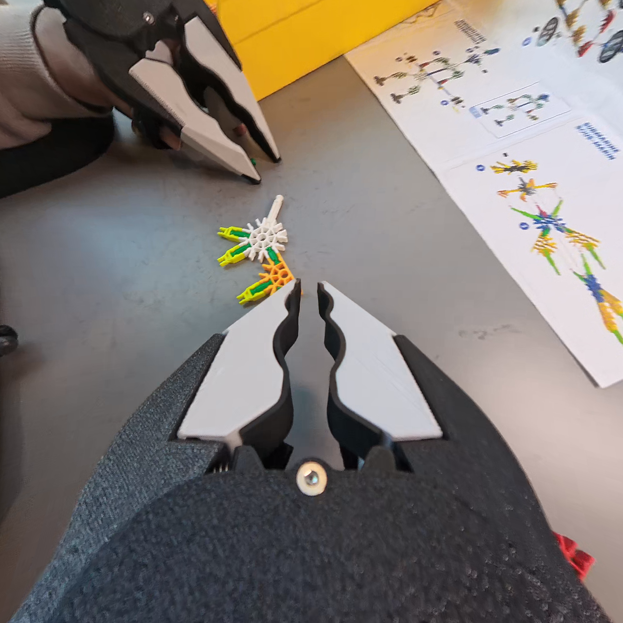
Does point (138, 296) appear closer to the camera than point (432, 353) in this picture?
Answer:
No
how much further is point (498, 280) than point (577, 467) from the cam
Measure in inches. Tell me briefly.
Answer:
Estimated 1.6 inches.
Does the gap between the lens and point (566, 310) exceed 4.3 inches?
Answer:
Yes
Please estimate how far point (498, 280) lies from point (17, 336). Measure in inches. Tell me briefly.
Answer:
Best guess: 13.8 inches.
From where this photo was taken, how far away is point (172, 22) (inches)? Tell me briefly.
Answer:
Approximately 7.1 inches.
